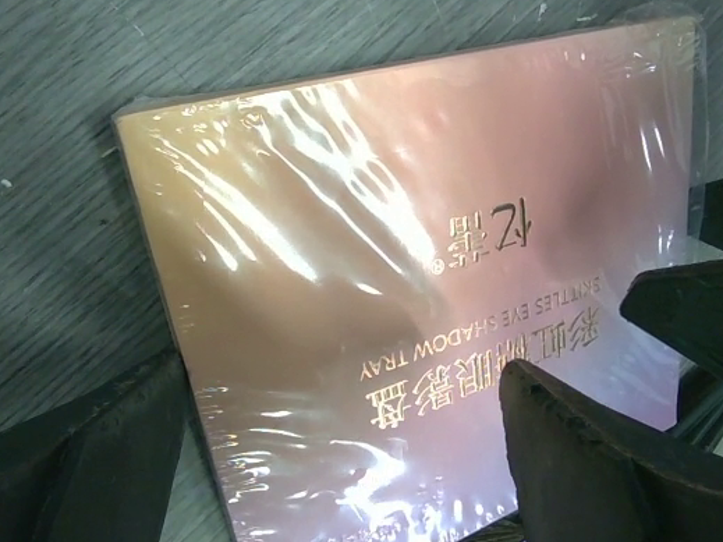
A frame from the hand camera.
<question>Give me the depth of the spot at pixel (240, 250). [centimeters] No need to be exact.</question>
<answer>14 cm or so.</answer>
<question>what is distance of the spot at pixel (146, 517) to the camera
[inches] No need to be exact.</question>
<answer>It's roughly 5 in from the lens.</answer>
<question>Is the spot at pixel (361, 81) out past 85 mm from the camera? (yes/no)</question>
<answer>yes</answer>
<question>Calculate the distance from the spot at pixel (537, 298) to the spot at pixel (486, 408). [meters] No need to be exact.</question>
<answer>0.04 m</answer>
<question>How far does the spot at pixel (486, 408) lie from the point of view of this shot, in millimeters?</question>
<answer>It's about 184 mm away.</answer>
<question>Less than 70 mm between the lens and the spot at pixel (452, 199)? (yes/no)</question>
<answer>no</answer>
